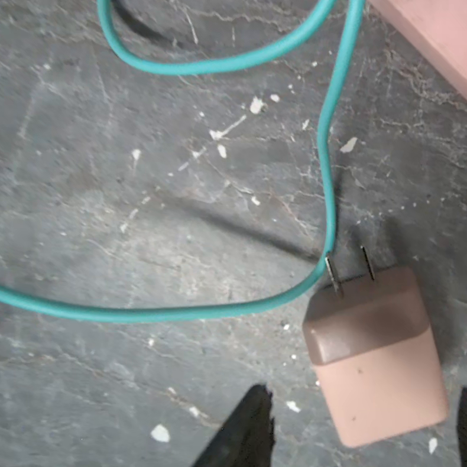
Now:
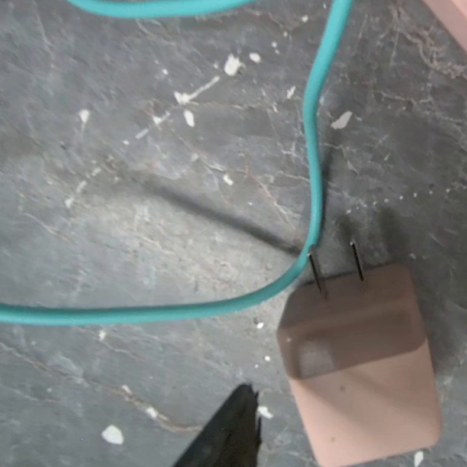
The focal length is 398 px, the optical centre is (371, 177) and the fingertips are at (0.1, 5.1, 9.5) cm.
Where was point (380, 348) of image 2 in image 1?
[391, 335]
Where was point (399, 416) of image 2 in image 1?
[412, 398]
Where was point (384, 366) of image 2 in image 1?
[396, 351]
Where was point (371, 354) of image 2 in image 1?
[384, 340]
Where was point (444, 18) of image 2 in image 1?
[428, 56]
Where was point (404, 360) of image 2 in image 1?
[413, 345]
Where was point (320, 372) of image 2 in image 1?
[340, 358]
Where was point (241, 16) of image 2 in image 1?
[263, 65]
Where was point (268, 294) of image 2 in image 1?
[292, 296]
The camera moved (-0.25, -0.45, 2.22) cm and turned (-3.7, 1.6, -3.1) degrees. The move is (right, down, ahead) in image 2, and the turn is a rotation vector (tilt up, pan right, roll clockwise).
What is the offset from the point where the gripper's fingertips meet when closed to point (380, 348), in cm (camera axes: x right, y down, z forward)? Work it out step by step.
Same point in image 1: (391, 335)
Lens distortion: small
Corrected for the turn = (391, 335) rotated by (3.7, -1.6, 3.1) degrees = (372, 306)
Parallax in y = 306 − 348 = -42 px
Pixels from centre = 306 − 177 = 129 px
Depth = (focal length × move down − pixels from centre × move ahead) / parallax = (398 × (-0.45) − 129 × 2.22) / (-42) = (-179.1 − 286.38) / (-42) = -465.48 / (-42) = 11.1 cm
Right of the camera ≈ 0.3 cm
Down from the camera ≈ 4.5 cm
From the fingertips = (right, down, depth) − fingertips = (0.3, 4.5, 11.1) − (0.1, 5.1, 9.5) = (0.2, -0.6, 1.6) cm
Between the fingers? no
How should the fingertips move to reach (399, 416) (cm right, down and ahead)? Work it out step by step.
Same point in image 1: (412, 398)
Lens distortion: small
Corrected for the turn = (412, 398) rotated by (3.7, -1.6, 3.1) degrees = (389, 367)
Parallax in y = 367 − 416 = -49 px
Pixels from centre = 367 − 177 = 190 px
Depth = (focal length × move down − pixels from centre × move ahead) / parallax = (398 × (-0.45) − 190 × 2.22) / (-49) = (-179.1 − 421.8) / (-49) = -600.9 / (-49) = 12.3 cm
Right of the camera ≈ 0.9 cm
Down from the camera ≈ 6.9 cm
From the fingertips = (right, down, depth) − fingertips = (0.9, 6.9, 12.3) − (0.1, 5.1, 9.5) = (0.8, 1.8, 2.8) cm
Between the fingers? no
